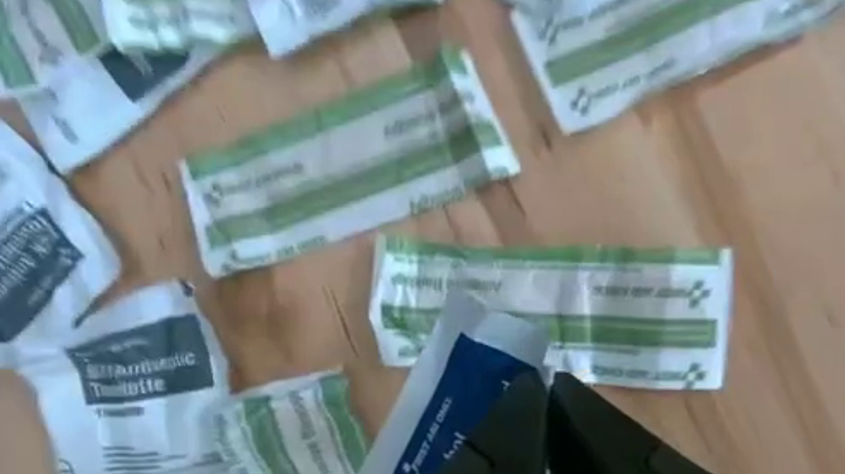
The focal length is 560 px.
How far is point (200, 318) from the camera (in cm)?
14.3
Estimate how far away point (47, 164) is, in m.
0.148
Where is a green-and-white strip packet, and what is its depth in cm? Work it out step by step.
Location: (387, 153)
Edge pixels: (195, 232), (491, 106)
Size in pixels = √((491 − 195)² + (232 − 106)²) = 322 px
True size ≈ 8.3 cm
Depth = focal length × true size / size in pixels = 560 × 8.3 / 322 = 14.4 cm
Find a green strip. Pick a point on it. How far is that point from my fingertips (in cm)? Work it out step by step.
Where the fingertips would meet: at (552, 391), depth ≈ 10.9 cm
Green strip: at (318, 200), depth ≈ 14.3 cm
Ahead = object depth − fingertip depth = 14.3 − 10.9 = 3.4 cm
Right of the fingertips ≈ -5.7 cm
Down from the fingertips ≈ -4.3 cm
Distance = √(ahead² + right² + down²) = √(3.4² + (-5.7)² + (-4.3)²) = 7.9 cm
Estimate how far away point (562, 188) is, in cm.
13.9
